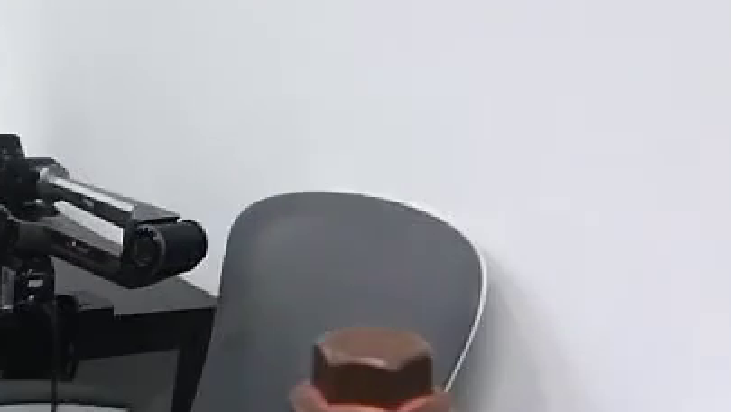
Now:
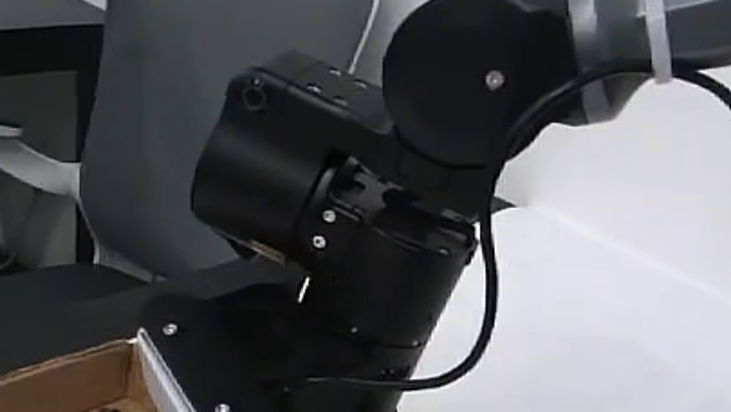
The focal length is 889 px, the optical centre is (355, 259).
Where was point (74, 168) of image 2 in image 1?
out of view
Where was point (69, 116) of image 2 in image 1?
[167, 393]
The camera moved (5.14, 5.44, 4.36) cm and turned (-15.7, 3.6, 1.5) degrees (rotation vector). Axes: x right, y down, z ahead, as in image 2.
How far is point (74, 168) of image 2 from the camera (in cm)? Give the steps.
Match in image 1: out of view, so can't triangulate
Estimated depth ≈ 132.3 cm
